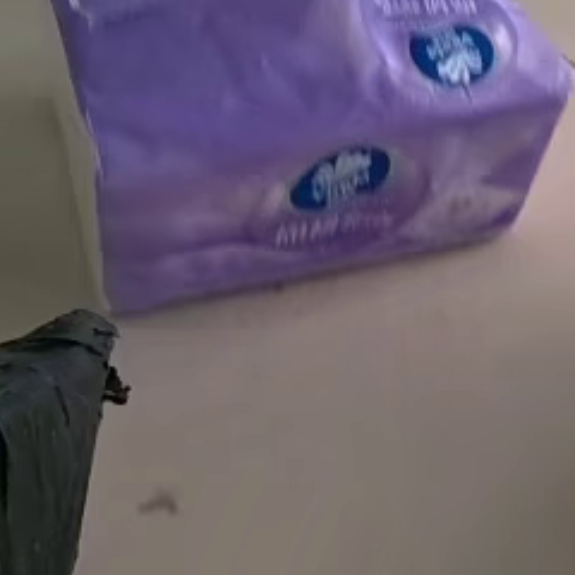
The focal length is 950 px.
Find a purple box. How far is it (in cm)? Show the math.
Position in the image: (315, 85)
Endpoints: (69, 119), (536, 26)
Size in the image = sqrt((536 - 69)**2 + (119 - 26)**2) = 476 px
Real size ~ 12.2 cm
Distance = focal length * real size / size in the image = 950 * 12.2 / 476 = 24.3 cm
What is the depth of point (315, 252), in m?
0.252
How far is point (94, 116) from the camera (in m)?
0.213
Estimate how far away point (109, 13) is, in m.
0.231
